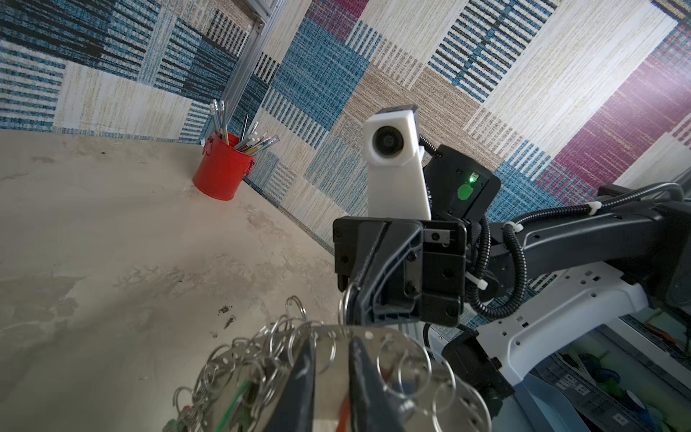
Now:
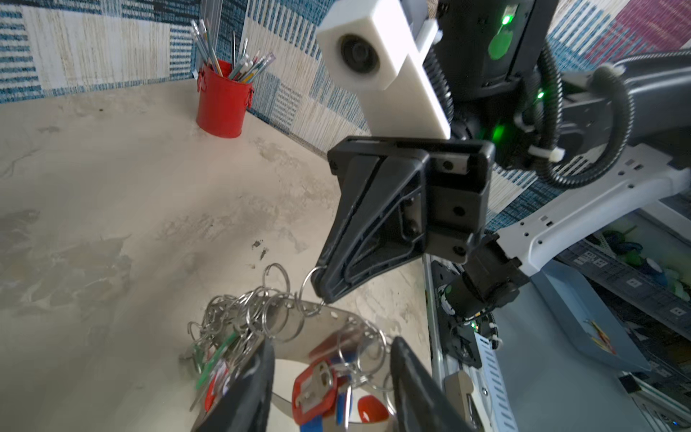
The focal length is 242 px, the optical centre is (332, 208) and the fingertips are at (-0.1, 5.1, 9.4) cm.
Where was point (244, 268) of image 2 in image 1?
[205, 335]
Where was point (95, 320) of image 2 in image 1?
[4, 371]
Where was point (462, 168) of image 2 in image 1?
[446, 239]
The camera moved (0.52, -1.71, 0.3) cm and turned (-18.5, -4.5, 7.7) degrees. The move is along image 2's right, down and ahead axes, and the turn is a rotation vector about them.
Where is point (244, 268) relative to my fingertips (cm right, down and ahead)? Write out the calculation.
Same point in image 1: (205, 335)
Lens distortion: small, but non-square pixels can throw off triangulation
Estimated depth ≈ 32.9 cm
Right of the camera ≈ -11.8 cm
Down from the camera ≈ 7.6 cm
Offset = (right, down, depth) − fingertips = (-11.8, 7.6, 32.9) − (-0.1, 5.1, 9.4) = (-11.7, 2.5, 23.5) cm
If I closed now, would that point be between the fingertips? no
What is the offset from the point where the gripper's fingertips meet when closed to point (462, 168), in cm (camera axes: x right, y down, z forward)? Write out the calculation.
Same point in image 1: (446, 239)
Lens distortion: small, but non-square pixels can throw off triangulation
Estimated depth ≈ 13.3 cm
Right of the camera = (x − centre x) × depth / focal length = (462 − 332) × 13.3 / 242 = 7.1 cm
Down from the camera = (y − centre y) × depth / focal length = (168 − 208) × 13.3 / 242 = -2.2 cm
Offset = (right, down, depth) − fingertips = (7.1, -2.2, 13.3) − (-0.1, 5.1, 9.4) = (7.2, -7.3, 3.9) cm
If I closed now, would that point be between the fingertips? no
